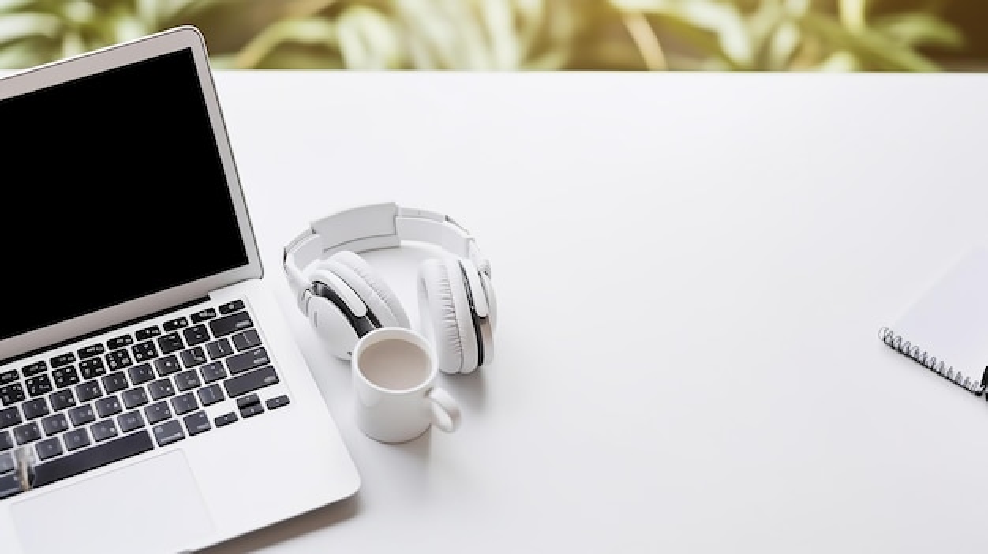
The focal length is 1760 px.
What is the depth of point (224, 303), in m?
1.360
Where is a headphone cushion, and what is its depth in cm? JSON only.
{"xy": [447, 314], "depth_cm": 130.9}
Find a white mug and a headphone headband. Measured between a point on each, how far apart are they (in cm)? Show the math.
White mug: pixel (400, 387), depth ≈ 130.3 cm
Headphone headband: pixel (376, 237), depth ≈ 143.4 cm
Offset across the image ≈ 11.7 cm
Depth offset = 143.4 - 130.3 = 13.1 cm
Total distance = sqrt(offset across the image^2 + depth offset^2) = sqrt(11.7^2 + 13.1^2) = 17.6 cm
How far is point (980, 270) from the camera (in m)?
1.441
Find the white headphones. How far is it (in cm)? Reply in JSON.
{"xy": [374, 302], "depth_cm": 131.8}
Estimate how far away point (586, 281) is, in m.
1.426
